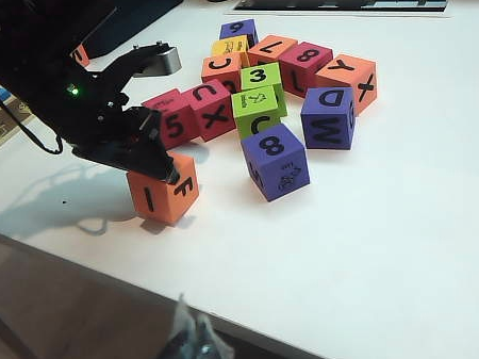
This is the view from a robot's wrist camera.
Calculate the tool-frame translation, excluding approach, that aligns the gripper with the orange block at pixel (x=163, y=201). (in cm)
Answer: left by 7.3 / down by 22.1
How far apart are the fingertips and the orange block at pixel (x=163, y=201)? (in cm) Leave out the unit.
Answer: 39.1
